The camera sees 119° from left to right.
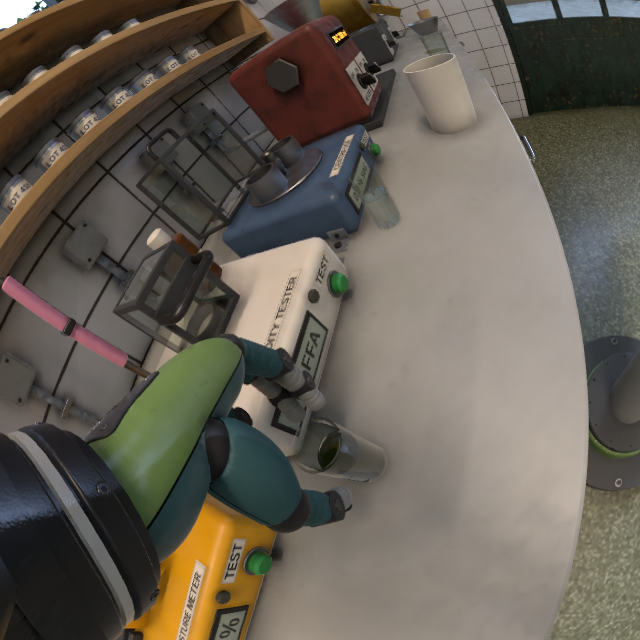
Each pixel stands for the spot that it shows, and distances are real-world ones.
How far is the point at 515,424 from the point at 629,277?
132.4 centimetres

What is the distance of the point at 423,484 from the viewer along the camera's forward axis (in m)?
0.199

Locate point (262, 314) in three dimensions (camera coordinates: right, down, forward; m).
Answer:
(-0.055, -0.005, 0.294)

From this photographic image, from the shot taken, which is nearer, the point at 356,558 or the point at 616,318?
the point at 356,558

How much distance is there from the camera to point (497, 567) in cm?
13.5

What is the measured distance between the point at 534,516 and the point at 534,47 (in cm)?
255.0

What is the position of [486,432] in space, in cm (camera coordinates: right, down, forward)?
(12.2, 8.2, 19.3)

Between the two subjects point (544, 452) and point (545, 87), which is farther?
point (545, 87)

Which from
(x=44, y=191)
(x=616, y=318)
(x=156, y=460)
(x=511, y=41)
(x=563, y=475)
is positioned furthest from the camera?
(x=511, y=41)

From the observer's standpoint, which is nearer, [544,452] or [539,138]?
[544,452]

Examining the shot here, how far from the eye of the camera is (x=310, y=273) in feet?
0.975

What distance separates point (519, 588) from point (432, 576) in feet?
0.210

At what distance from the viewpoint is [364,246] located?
14.77 inches

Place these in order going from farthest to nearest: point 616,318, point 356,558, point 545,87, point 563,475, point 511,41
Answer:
point 545,87, point 511,41, point 616,318, point 356,558, point 563,475

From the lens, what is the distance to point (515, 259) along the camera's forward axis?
24.9 centimetres

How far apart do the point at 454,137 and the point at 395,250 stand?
25.3 centimetres

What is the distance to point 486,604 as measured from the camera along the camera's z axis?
0.398ft

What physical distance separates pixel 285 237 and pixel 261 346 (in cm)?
30.2

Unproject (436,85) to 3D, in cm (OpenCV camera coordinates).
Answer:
(17.2, -34.6, 34.2)

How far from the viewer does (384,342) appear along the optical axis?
11.29 inches

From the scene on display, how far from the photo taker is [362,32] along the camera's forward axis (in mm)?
791

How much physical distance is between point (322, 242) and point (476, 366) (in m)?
0.195

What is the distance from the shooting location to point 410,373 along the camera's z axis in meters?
0.255
